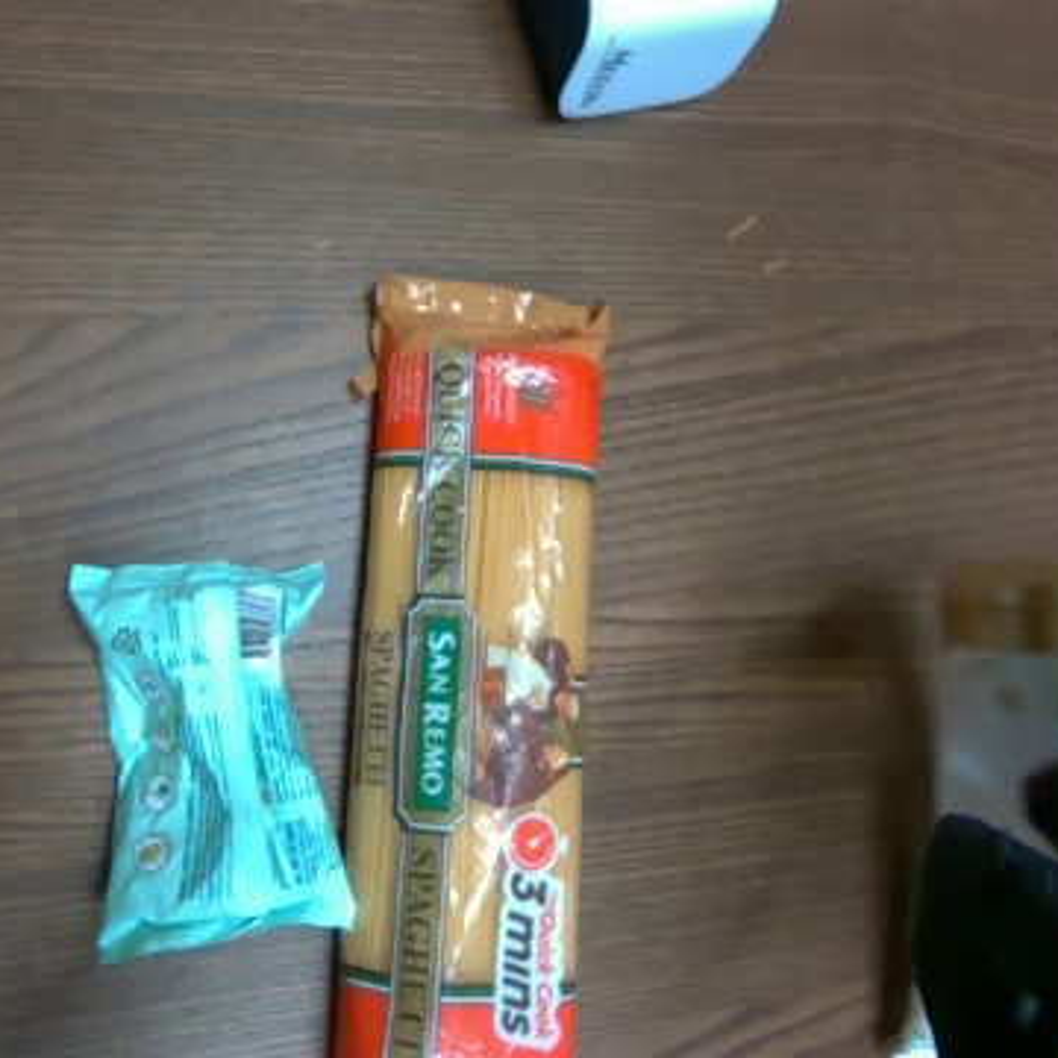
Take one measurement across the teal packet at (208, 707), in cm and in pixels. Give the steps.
Real size: about 12.4 cm
Opposite edges: (197, 564), (228, 939)
Size in pixels = sqrt((228 - 197)^2 + (939 - 564)^2) = 376 px
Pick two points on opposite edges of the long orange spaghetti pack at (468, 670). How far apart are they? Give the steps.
Real size: about 8.0 cm
Opposite edges: (358, 666), (581, 676)
Size in pixels = sqrt((581 - 358)^2 + (676 - 666)^2) = 223 px
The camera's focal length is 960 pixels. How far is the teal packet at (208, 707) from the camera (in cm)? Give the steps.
Depth = focal length * real size / size in pixels = 960 * 12.4 / 376 = 31.7 cm
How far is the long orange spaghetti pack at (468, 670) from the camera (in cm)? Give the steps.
Depth = focal length * real size / size in pixels = 960 * 8.0 / 223 = 34.4 cm
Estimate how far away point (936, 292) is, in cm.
45.2
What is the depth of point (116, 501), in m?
0.343
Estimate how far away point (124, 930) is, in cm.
30.6
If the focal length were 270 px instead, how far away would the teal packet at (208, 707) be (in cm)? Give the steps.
Depth = focal length * real size / size in pixels = 270 * 12.4 / 376 = 8.9 cm
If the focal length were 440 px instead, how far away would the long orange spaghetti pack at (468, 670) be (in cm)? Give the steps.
Depth = focal length * real size / size in pixels = 440 * 8.0 / 223 = 15.8 cm
